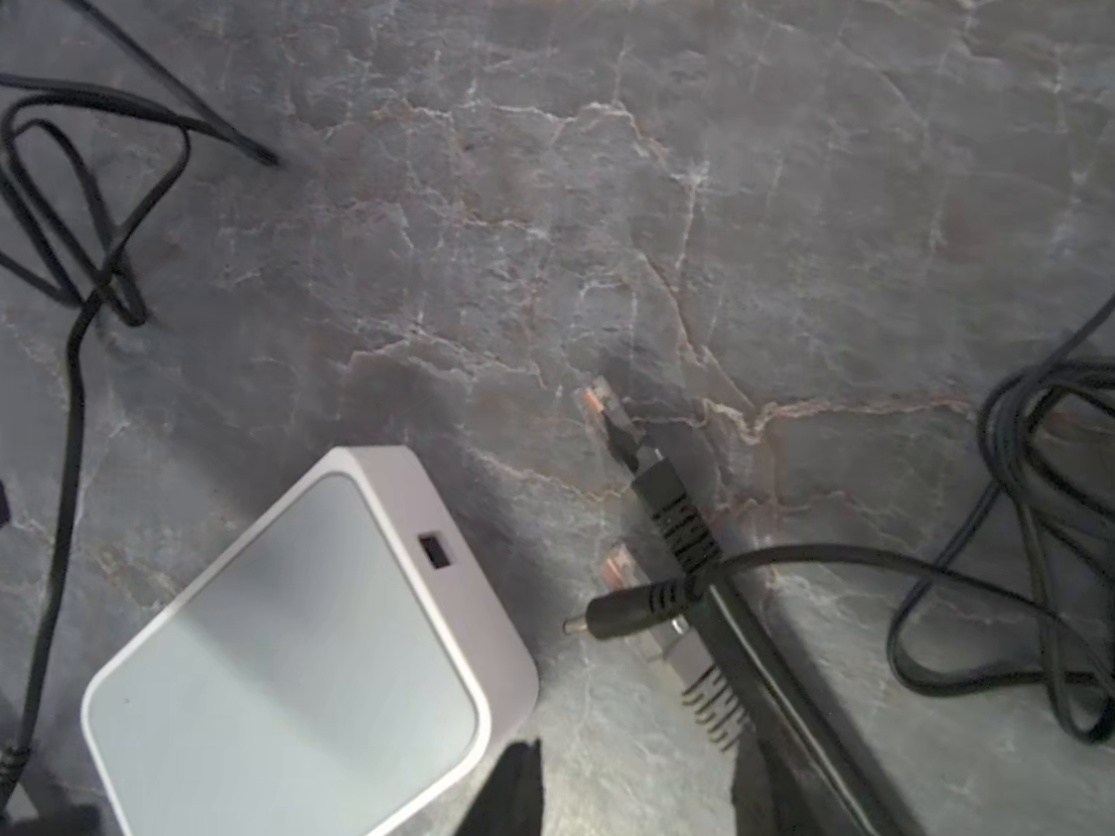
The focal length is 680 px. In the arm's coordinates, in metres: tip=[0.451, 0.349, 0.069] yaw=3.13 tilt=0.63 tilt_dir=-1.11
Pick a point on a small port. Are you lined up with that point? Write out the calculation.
Small port: at (433, 550)
Spot straight below the gripper: (702, 675)
Error right in the picture ≈ -0.062 m
Error up in the picture ≈ 0.022 m
Picture right, in the arm's axes = (cos(yaw), sin(yaw)) = (cos(3.13), sin(3.13)) = (-1.000, 0.012)
Picture up, in the arm's axes = (-sin(yaw), cos(yaw)) = (-0.012, -1.000)
Move = error right · picture right + error up · picture up = -0.062 · (-1.000, 0.012) + 0.022 · (-0.012, -1.000) = (0.062, -0.023) m
Target = tip + move = (0.451, 0.349) + (0.062, -0.023) = (0.513, 0.326) m
Distance to move = √(0.062² + (-0.023)²) = 0.066 m
Lined up (within 0.02 m)? 0.066 ≥ 0.02, so no
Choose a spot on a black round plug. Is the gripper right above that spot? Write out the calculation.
Black round plug: at (628, 625)
Spot straight below the gripper: (702, 675)
Error right in the picture ≈ -0.011 m
Error up in the picture ≈ 0.013 m
Picture right, in the arm's axes = (cos(yaw), sin(yaw)) = (cos(3.13), sin(3.13)) = (-1.000, 0.012)
Picture up, in the arm's axes = (-sin(yaw), cos(yaw)) = (-0.012, -1.000)
Move = error right · picture right + error up · picture up = -0.011 · (-1.000, 0.012) + 0.013 · (-0.012, -1.000) = (0.011, -0.013) m
Target = tip + move = (0.451, 0.349) + (0.011, -0.013) = (0.462, 0.336) m
Distance to move = √(0.011² + (-0.013)²) = 0.017 m
Lined up (within 0.02 m)? 0.017 < 0.02, so yes
